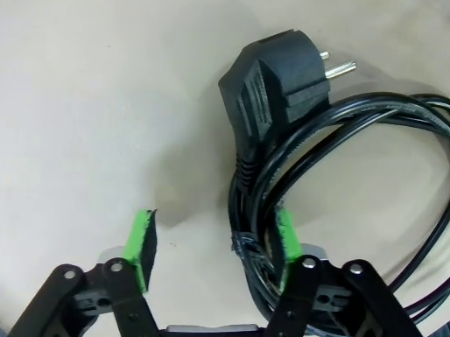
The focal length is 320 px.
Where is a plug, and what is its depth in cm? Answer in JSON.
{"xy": [277, 83], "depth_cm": 10.7}
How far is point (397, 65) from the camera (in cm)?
13.5
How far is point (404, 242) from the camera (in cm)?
16.4
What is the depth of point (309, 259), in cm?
10.0
